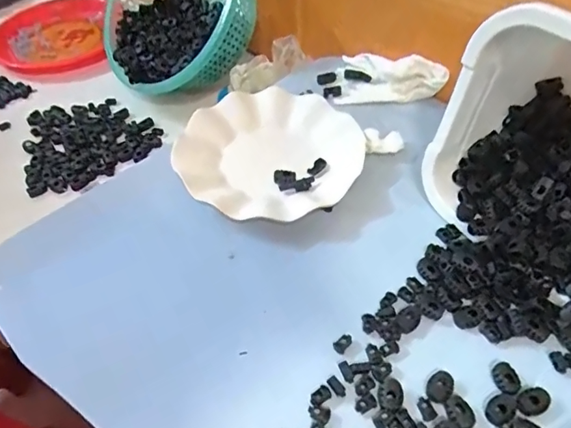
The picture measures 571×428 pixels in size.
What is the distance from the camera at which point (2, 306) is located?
0.42m

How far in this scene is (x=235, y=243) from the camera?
0.43 m

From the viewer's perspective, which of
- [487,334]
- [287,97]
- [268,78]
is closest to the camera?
[487,334]

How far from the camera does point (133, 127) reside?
661mm

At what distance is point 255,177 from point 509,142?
242 millimetres

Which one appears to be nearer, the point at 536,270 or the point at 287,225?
the point at 536,270

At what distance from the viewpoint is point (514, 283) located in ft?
1.26

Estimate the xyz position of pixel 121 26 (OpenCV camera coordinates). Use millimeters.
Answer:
(-252, -287, 735)

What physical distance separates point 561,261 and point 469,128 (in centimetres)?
13.5

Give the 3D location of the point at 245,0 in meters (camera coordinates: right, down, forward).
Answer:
(-0.050, -0.265, 0.596)

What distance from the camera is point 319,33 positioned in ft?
2.38

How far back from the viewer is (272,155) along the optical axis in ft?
1.64

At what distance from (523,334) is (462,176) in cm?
15.2

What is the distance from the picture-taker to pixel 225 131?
53.3 centimetres

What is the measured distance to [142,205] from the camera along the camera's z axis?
0.47 metres

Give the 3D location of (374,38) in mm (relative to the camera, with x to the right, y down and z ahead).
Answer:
(142, -279, 763)

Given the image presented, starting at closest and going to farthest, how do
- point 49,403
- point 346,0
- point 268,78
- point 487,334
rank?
1. point 487,334
2. point 268,78
3. point 346,0
4. point 49,403

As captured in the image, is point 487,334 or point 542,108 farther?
point 542,108

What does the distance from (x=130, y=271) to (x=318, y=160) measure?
213 mm

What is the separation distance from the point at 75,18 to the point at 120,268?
71.0cm

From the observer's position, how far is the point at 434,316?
0.38 meters

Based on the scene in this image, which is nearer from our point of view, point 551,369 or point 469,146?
point 551,369

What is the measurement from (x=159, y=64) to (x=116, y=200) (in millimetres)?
282
